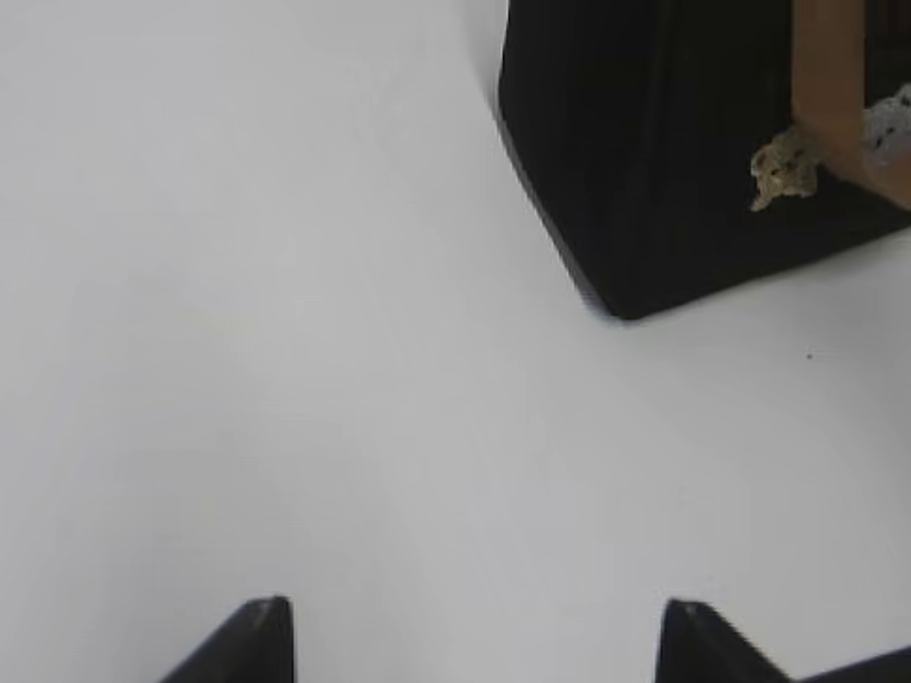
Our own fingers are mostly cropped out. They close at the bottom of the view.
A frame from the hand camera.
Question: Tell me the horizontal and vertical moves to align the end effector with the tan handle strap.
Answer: The horizontal and vertical correction to target the tan handle strap is 11 cm right and 8 cm up.

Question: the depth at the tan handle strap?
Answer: The tan handle strap appears at a camera distance of 29 cm.

